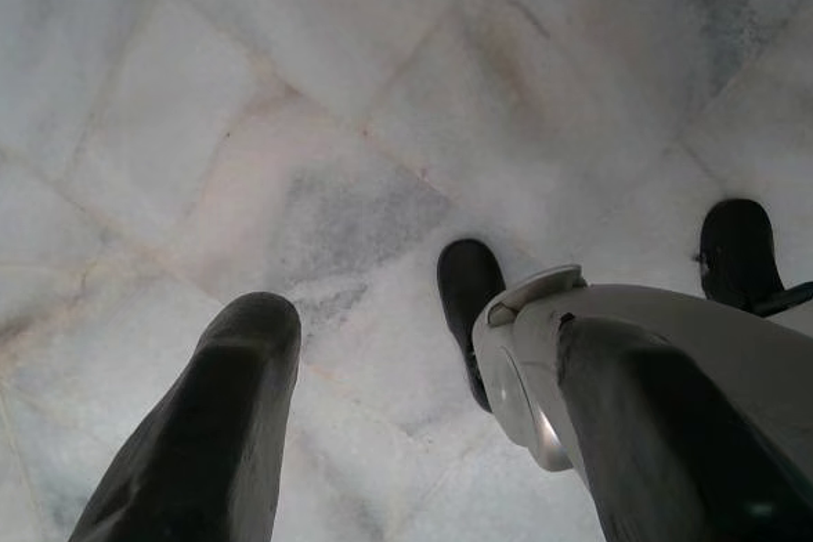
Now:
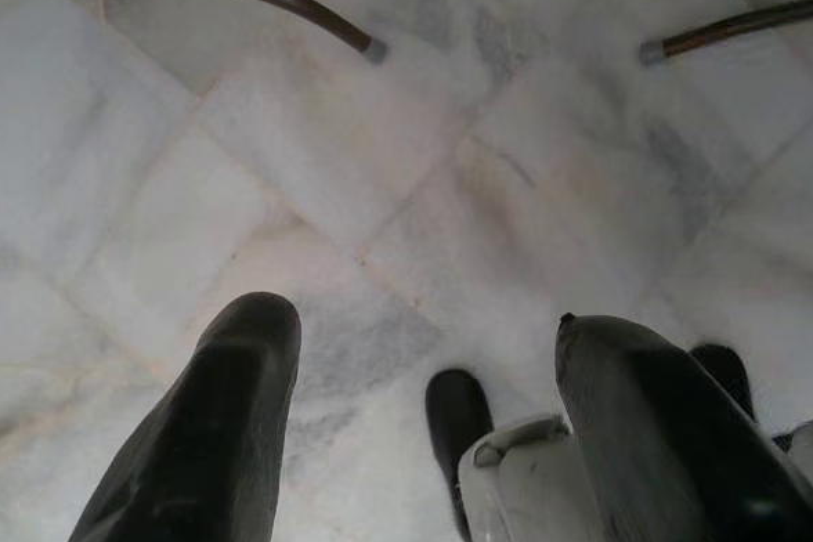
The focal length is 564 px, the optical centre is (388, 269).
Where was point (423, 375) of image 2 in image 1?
[434, 247]
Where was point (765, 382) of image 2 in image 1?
[790, 234]
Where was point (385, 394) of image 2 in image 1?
[396, 269]
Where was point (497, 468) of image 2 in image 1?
[511, 325]
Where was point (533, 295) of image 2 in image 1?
[547, 157]
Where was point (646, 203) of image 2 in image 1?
[672, 48]
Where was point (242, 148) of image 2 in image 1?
[224, 13]
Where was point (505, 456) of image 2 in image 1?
[519, 314]
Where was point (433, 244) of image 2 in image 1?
[439, 108]
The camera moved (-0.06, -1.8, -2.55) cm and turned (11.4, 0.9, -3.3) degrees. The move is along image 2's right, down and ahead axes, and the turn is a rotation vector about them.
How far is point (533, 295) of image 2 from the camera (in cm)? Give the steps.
Same point in image 1: (547, 157)
Lens distortion: small
Without the rotation = (547, 157) rotated by (-11.4, -0.9, 3.3) degrees = (538, 280)
Disparity in y = 280 - 295 = -15 px
Pixels from centre = 280 - 269 = 11 px
Depth = (focal length × move down - pixels from centre × move ahead) / disparity = (564 × (-1.8) - 11 × (-2.55)) / (-15) = (-1015.2 - (-28.05)) / (-15) = -987.15 / (-15) = 65.8 cm
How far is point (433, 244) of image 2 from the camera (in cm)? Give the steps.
Same point in image 1: (439, 108)
Lens distortion: small
Without the rotation = (439, 108) rotated by (-11.4, -0.9, 3.3) degrees = (434, 227)
Disparity in y = 227 - 244 = -17 px
Pixels from centre = 227 - 269 = -42 px
Depth = (focal length × move down - pixels from centre × move ahead) / disparity = (564 × (-1.8) - (-42) × (-2.55)) / (-17) = (-1015.2 - 107.1) / (-17) = -1122.3 / (-17) = 66.0 cm
